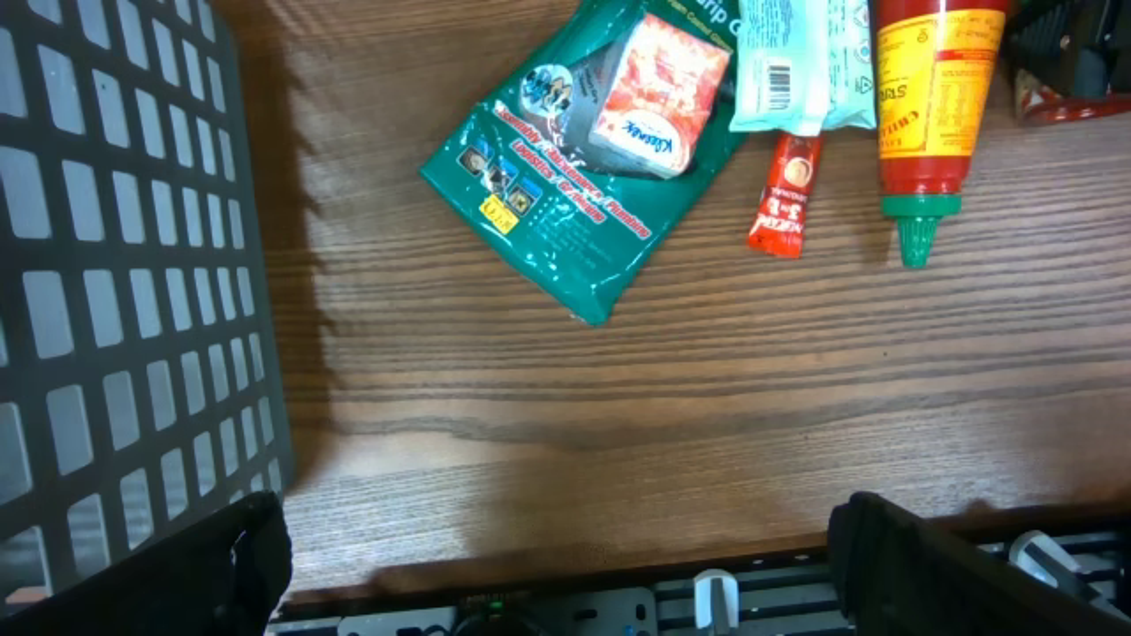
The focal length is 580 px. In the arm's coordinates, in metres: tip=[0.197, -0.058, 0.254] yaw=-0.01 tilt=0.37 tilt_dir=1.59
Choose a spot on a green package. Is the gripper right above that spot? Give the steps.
Green package: pixel (584, 158)
Where the gripper would land: (568, 337)
Gap right in the picture ≈ 0.008 m
Gap up in the picture ≈ 0.106 m
Picture right, in the arm's axes = (cos(yaw), sin(yaw)) = (cos(-0.01), sin(-0.01)) = (1.000, -0.010)
Picture up, in the arm's axes = (-sin(yaw), cos(yaw)) = (0.010, 1.000)
Move = gap right × picture right + gap up × picture up = 0.008 × (1.000, -0.010) + 0.106 × (0.010, 1.000) = (0.009, 0.106) m
Target = tip + move = (0.197, -0.058) + (0.009, 0.106) = (0.206, 0.048) m
Length of the move = √(0.009² + 0.106²) = 0.106 m
Lined up (within 0.02 m)? 0.106 ≥ 0.02, so no
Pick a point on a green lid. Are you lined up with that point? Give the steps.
Green lid: pixel (916, 211)
Where the gripper would land: (568, 337)
Gap right in the picture ≈ 0.196 m
Gap up in the picture ≈ 0.079 m
Picture right, in the arm's axes = (cos(yaw), sin(yaw)) = (cos(-0.01), sin(-0.01)) = (1.000, -0.010)
Picture up, in the arm's axes = (-sin(yaw), cos(yaw)) = (0.010, 1.000)
Move = gap right × picture right + gap up × picture up = 0.196 × (1.000, -0.010) + 0.079 × (0.010, 1.000) = (0.197, 0.077) m
Target = tip + move = (0.197, -0.058) + (0.197, 0.077) = (0.394, 0.019) m
Length of the move = √(0.197² + 0.077²) = 0.212 m
Lined up (within 0.02 m)? 0.212 ≥ 0.02, so no
